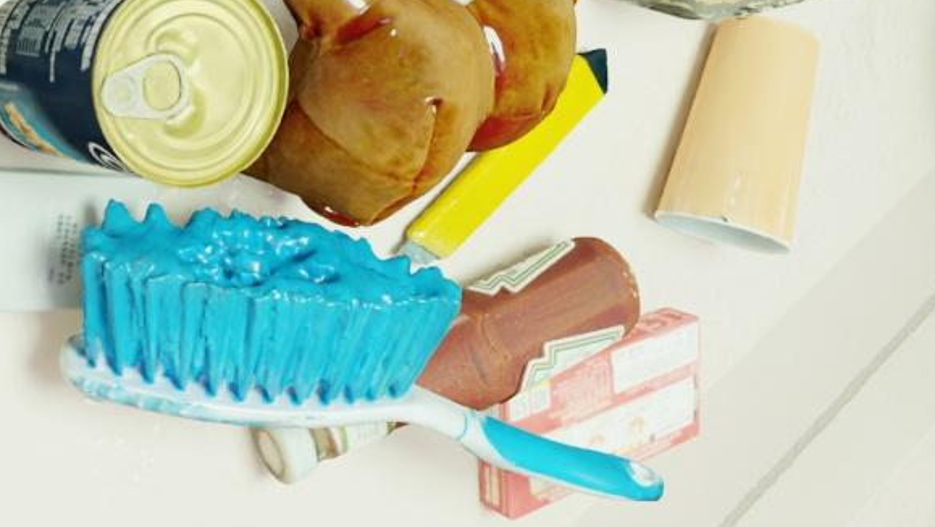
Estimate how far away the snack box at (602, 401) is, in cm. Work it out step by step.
Edges: (477, 473), (700, 362)
True size across the line of sight ≈ 13.7 cm
Size in the image = sqrt((700 - 477)^2 + (473 - 362)^2) = 249 px
Focal length ≈ 1480 px
Distance from the camera = focal length * true size / size in the image = 1480 * 13.7 / 249 = 81.4 cm
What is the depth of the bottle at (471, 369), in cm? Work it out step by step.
Edges: (260, 459), (629, 265)
True size across the line of sight ≈ 20.3 cm
Size in the image = sqrt((629 - 260)^2 + (459 - 265)^2) = 417 px
Distance from the camera = focal length * true size / size in the image = 1480 * 20.3 / 417 = 72.0 cm
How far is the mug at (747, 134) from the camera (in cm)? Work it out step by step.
Edges: (771, 18), (720, 242)
True size across the line of sight ≈ 13.0 cm
Size in the image = sqrt((771 - 720)^2 + (242 - 18)^2) = 230 px
Distance from the camera = focal length * true size / size in the image = 1480 * 13.0 / 230 = 83.7 cm
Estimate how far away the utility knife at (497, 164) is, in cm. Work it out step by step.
Edges: (607, 56), (408, 257)
True size across the line of sight ≈ 14.4 cm
Size in the image = sqrt((607 - 408)^2 + (257 - 56)^2) = 283 px
Distance from the camera = focal length * true size / size in the image = 1480 * 14.4 / 283 = 75.3 cm
